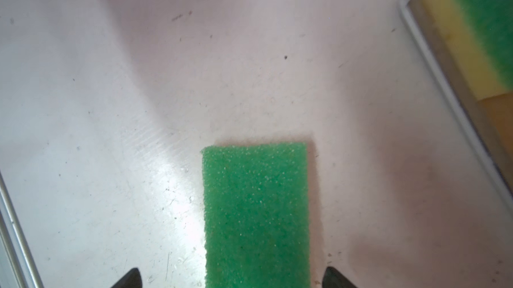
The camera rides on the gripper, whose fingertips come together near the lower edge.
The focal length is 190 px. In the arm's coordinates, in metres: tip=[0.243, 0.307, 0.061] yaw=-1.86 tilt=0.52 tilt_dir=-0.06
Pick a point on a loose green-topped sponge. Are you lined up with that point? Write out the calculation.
Loose green-topped sponge: at (258, 235)
Where the gripper would land: (240, 246)
Error right in the image ≈ 0.013 m
Error up in the image ≈ 0.008 m
Image right, in the arm's axes = (cos(yaw), sin(yaw)) = (cos(-1.86), sin(-1.86)) = (-0.285, -0.958)
Image up, in the arm's axes = (-sin(yaw), cos(yaw)) = (0.958, -0.285)
Move = error right × image right + error up × image up = 0.013 × (-0.285, -0.958) + 0.008 × (0.958, -0.285) = (0.004, -0.015) m
Target = tip + move = (0.243, 0.307) + (0.004, -0.015) = (0.247, 0.292) m
Length of the move = √(0.004² + (-0.015)²) = 0.016 m
Lined up (within 0.02 m)? 0.016 < 0.02, so yes
